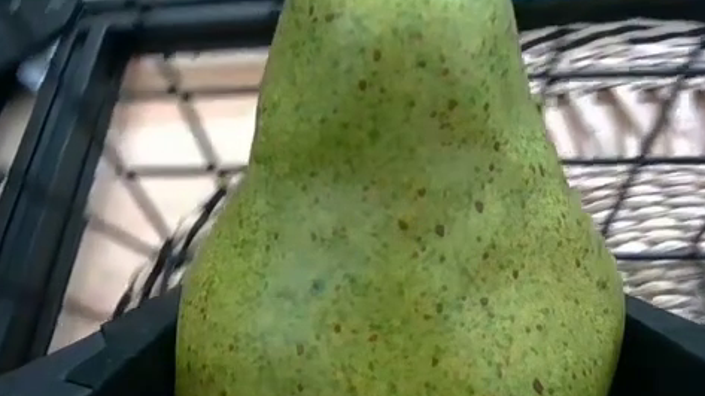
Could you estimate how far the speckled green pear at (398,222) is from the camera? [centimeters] 6 centimeters
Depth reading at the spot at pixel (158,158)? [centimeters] 20 centimeters
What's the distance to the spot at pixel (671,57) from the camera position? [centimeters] 19 centimeters
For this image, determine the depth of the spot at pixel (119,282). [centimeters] 18 centimeters
